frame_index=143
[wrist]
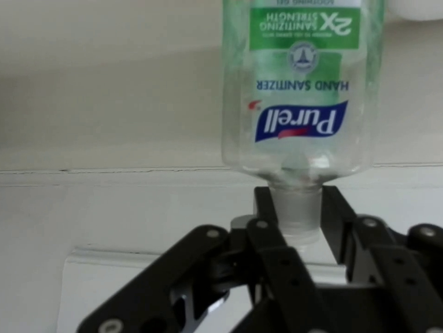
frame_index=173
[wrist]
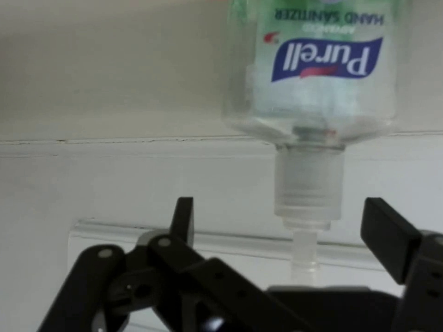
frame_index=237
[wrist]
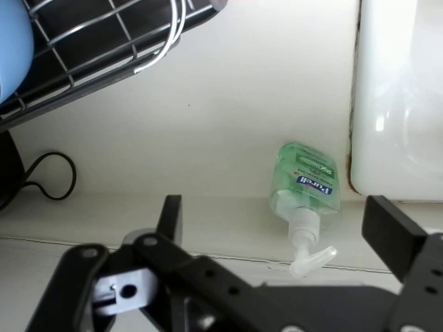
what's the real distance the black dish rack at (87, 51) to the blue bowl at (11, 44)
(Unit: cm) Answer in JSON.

{"estimate_cm": 7.7}

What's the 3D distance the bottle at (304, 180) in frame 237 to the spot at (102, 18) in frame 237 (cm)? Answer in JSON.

{"estimate_cm": 25.0}

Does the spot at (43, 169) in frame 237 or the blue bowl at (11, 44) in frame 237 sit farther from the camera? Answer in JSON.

{"estimate": "spot at (43, 169) in frame 237"}

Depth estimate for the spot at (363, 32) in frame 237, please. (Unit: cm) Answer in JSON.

{"estimate_cm": 32.4}

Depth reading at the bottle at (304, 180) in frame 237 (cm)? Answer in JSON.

{"estimate_cm": 33.4}

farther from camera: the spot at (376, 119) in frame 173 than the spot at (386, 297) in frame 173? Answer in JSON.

{"estimate": true}

